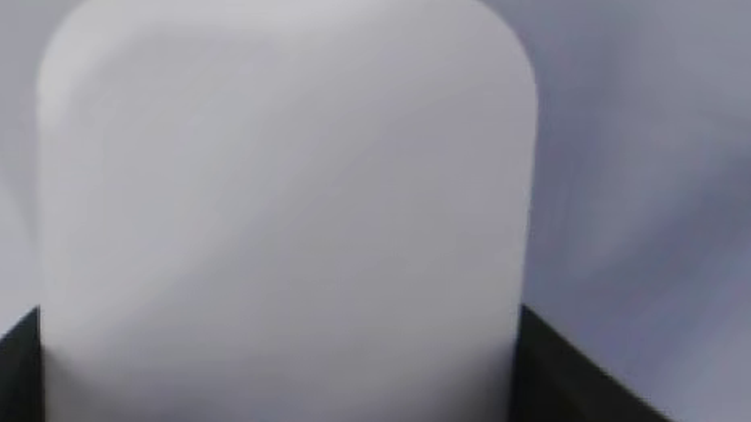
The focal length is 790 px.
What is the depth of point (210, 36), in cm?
9.5
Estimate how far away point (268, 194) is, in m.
0.098
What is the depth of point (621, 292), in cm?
14.6
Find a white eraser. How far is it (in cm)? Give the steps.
Pixel: (286, 245)
Edges: (42, 287), (521, 287)
Span in pixels = 521 - 42 = 479 px
Real span ~ 6.0 cm
Distance = focal length * real span / span in pixels = 790 * 6.0 / 479 = 9.9 cm
